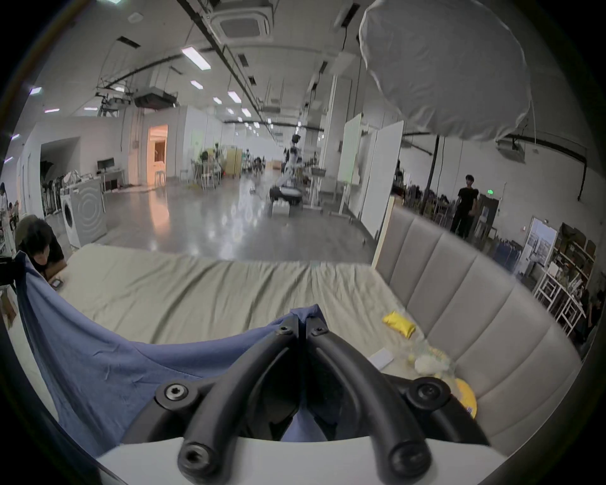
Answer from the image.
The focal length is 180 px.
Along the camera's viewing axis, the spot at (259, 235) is 236 centimeters out.
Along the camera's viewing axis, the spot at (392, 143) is 205 centimeters out.
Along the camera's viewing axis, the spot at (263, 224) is 275 centimeters out.
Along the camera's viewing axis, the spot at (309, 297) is 67 centimeters out.
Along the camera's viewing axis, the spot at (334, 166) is 513 centimeters out.
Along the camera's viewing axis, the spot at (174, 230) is 220 centimeters out.
